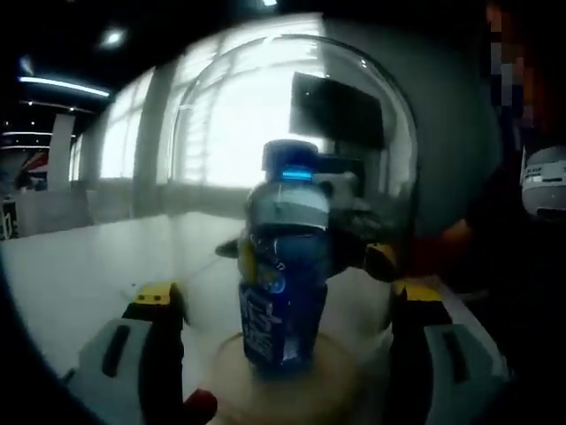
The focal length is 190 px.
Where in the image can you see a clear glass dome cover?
(354, 106)

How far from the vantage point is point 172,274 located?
1.088ft

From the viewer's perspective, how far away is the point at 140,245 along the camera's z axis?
444 mm

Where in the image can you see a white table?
(62,274)

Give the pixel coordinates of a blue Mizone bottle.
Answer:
(281,292)

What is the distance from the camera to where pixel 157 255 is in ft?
1.342

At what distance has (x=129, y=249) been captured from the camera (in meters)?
0.398

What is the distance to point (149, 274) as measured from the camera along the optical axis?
0.305 m
